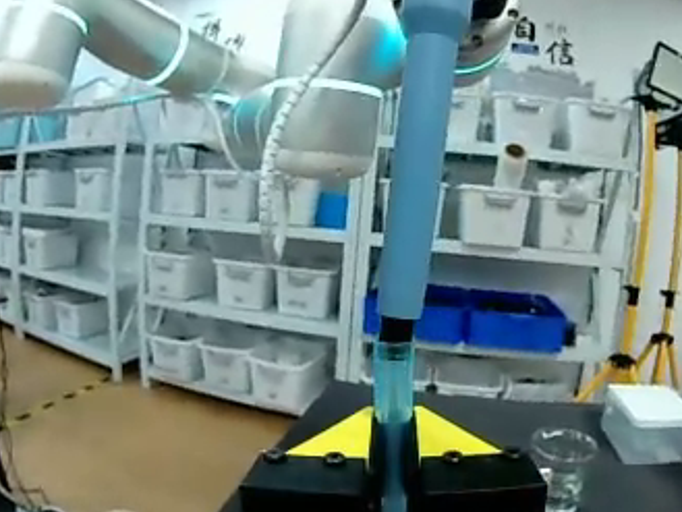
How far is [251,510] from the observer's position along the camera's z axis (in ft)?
0.257

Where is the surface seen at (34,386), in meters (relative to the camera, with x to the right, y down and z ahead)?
(-1.793, 0.734, 1.983)

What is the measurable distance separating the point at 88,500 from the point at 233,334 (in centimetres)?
125.3

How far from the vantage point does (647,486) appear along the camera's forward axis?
35.2 centimetres

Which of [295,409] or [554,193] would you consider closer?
[554,193]

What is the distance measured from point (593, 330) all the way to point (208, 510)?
194.1cm

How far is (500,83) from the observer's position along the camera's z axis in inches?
83.88

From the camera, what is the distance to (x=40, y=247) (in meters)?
2.484

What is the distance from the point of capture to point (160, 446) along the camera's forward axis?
1.678 metres

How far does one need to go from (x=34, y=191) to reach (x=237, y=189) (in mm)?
1715

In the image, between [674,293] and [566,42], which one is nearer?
[674,293]

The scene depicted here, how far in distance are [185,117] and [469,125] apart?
1413 millimetres

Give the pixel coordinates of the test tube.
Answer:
(388, 388)

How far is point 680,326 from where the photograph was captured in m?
1.891

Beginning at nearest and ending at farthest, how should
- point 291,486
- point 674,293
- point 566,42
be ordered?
point 291,486 < point 674,293 < point 566,42

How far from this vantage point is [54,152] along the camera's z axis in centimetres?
283.9

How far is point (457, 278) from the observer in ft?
7.534

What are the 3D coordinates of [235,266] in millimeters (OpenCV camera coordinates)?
(-507, 49, 2056)
